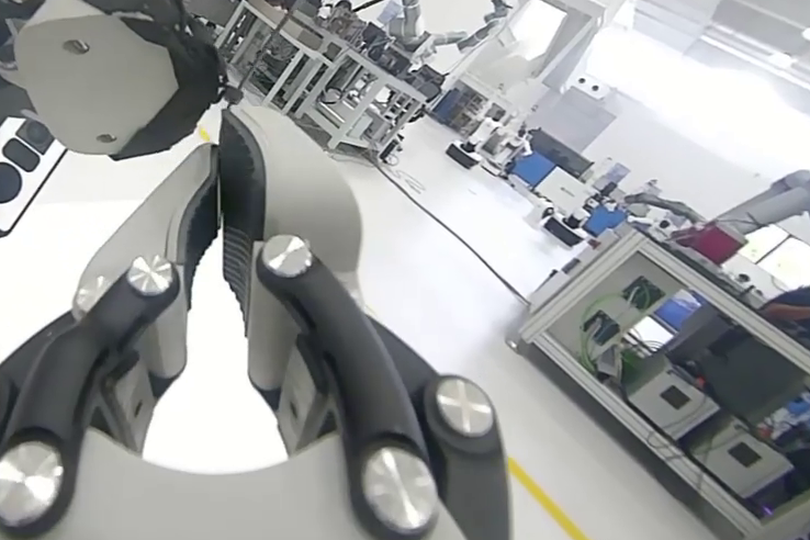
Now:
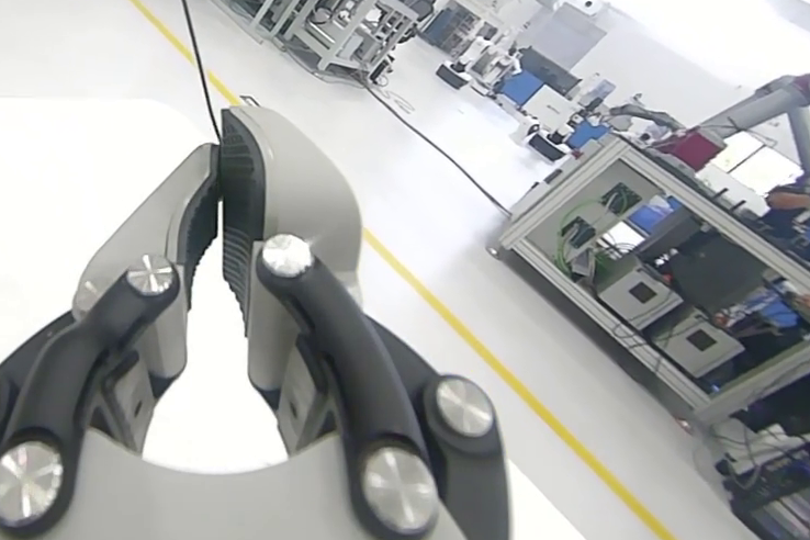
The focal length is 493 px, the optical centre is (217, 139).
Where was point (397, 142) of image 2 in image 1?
[409, 222]
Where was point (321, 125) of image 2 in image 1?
hidden
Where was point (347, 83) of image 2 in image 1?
[357, 162]
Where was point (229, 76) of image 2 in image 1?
hidden
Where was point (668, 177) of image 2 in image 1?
[691, 271]
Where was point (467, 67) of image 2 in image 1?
[477, 147]
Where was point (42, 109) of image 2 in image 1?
[76, 214]
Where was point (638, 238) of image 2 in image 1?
[665, 335]
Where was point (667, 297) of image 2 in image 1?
[703, 404]
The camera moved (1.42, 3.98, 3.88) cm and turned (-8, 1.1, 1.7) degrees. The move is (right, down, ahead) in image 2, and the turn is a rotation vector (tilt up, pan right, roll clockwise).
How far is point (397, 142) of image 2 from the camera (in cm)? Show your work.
In image 1: (409, 222)
Lens distortion: small
Without the rotation = (409, 222) rotated by (8, -1.1, -1.7) degrees = (397, 147)
Disparity in y = 147 − 142 = 5 px, too small to triangulate
Depth by eye ≈ 372.0 cm
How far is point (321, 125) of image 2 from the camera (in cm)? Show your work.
In image 1: hidden, so can't triangulate
Depth by eye ≈ 305.7 cm
